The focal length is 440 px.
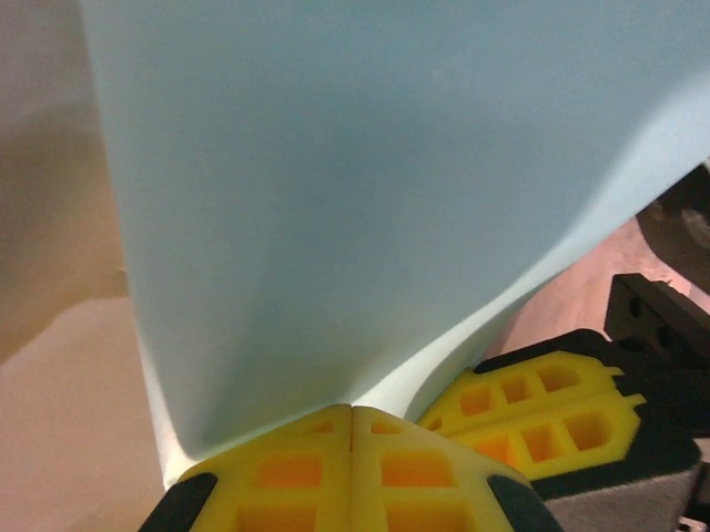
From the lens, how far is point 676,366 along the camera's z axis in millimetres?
118

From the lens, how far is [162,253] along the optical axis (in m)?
0.064

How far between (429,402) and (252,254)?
8.3cm

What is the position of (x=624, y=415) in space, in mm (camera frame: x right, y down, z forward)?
(65, 34, 102)

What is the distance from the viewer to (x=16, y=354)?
0.057m

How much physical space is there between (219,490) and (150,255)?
35 mm

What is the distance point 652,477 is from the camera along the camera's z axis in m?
0.089

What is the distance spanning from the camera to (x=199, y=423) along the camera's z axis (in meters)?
0.078

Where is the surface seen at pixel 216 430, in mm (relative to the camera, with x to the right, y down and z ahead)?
(-24, 30, 81)

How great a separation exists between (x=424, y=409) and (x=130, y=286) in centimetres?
9.3

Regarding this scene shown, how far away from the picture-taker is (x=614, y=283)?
0.148 metres

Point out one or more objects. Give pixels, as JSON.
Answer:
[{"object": "sheet", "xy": [366, 188]}]

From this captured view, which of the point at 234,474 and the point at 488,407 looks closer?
the point at 234,474

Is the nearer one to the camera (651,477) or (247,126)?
(247,126)

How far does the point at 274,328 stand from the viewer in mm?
80

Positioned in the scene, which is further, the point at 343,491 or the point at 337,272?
the point at 337,272

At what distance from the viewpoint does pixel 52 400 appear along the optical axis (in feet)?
0.201
